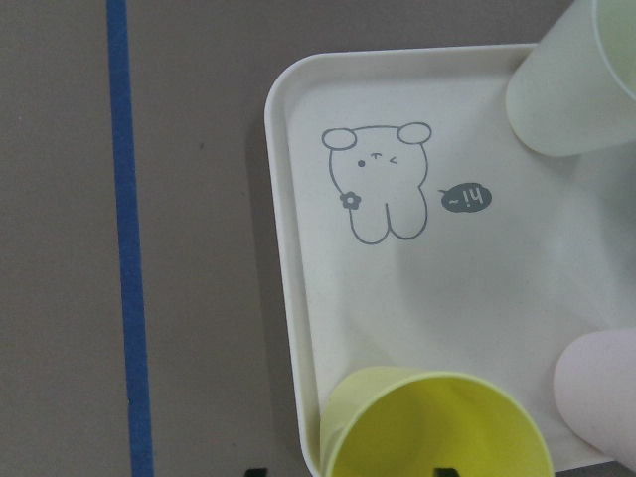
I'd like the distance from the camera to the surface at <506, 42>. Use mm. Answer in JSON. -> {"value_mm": 264}
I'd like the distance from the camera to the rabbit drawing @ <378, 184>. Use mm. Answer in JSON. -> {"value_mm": 242}
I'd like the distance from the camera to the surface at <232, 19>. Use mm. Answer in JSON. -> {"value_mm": 244}
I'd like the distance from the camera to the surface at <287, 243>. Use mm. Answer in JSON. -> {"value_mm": 224}
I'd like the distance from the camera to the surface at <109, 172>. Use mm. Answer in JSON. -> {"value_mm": 226}
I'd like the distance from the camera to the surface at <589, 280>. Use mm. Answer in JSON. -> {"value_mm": 251}
